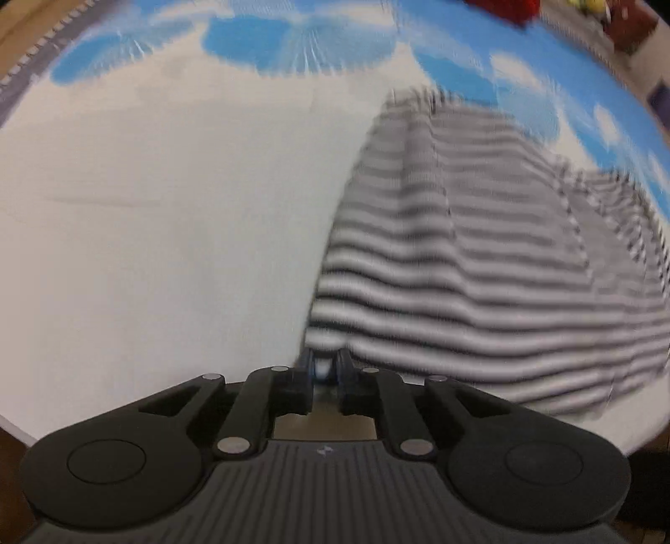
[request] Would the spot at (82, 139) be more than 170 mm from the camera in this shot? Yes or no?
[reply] yes
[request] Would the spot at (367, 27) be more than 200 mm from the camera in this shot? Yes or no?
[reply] yes
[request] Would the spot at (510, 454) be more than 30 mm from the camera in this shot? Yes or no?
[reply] yes
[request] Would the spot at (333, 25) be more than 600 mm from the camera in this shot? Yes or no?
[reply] no
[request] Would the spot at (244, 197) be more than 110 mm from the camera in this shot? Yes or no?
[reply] yes
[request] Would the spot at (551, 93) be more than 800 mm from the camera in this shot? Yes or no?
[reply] no
